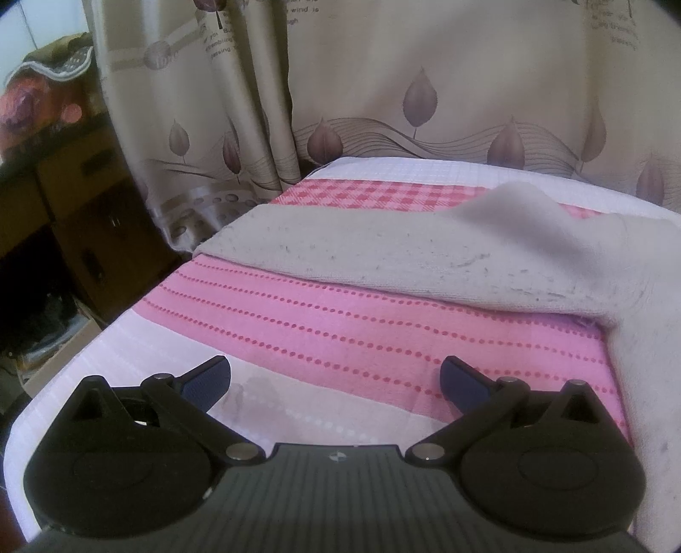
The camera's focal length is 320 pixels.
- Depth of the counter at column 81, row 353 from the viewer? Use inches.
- Looks like 7.5 inches.
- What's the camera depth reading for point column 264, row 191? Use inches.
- I'd say 21.3 inches.
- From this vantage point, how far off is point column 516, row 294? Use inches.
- Approximately 7.0 inches.
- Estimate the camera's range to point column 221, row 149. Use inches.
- 24.8 inches from the camera.
